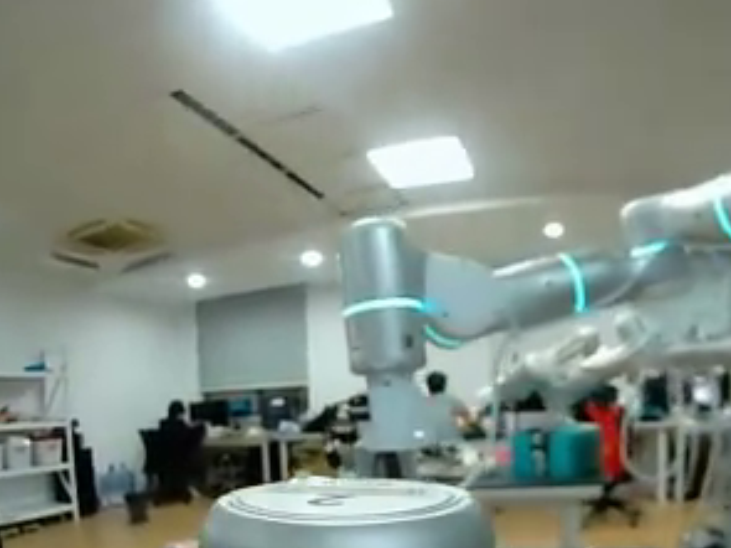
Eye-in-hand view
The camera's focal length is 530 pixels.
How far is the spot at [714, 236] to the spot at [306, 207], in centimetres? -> ~373.7 cm
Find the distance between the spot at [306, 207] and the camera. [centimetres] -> ~422.5 cm
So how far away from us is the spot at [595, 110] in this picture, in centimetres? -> ~280.9 cm
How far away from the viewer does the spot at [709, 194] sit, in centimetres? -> ~63.3 cm
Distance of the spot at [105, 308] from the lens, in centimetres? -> ~529.7 cm
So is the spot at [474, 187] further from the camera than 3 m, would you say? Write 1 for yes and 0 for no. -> 1
